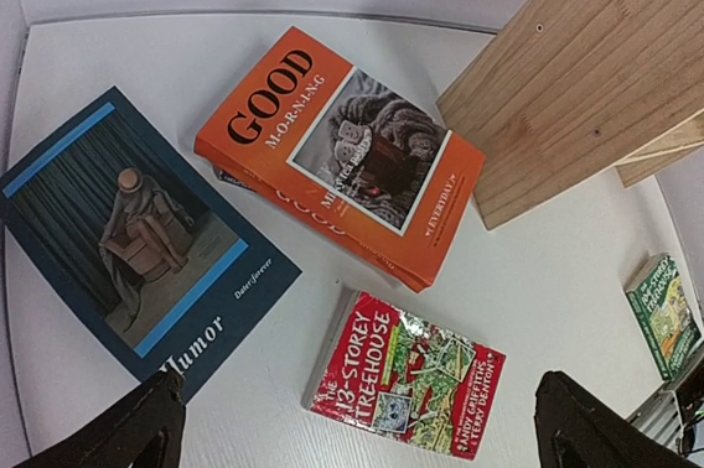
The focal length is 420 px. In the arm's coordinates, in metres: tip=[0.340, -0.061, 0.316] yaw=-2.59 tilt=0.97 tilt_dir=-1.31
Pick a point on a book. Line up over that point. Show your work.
Book: at (166, 273)
Going straight down, the gripper lands at: (234, 383)
Error right in the picture ≈ -0.071 m
Error up in the picture ≈ 0.088 m
Picture right, in the arm's axes = (cos(yaw), sin(yaw)) = (cos(-2.59), sin(-2.59)) = (-0.852, -0.524)
Picture up, in the arm's axes = (-sin(yaw), cos(yaw)) = (0.524, -0.852)
Move = error right · picture right + error up · picture up = -0.071 · (-0.852, -0.524) + 0.088 · (0.524, -0.852) = (0.107, -0.038) m
Goal = tip + move = (0.340, -0.061) + (0.107, -0.038) = (0.447, -0.099) m
Distance to move = √(0.107² + (-0.038)²) = 0.114 m
Lined up before moving (within 0.02 m)? 0.114 ≥ 0.02, so no
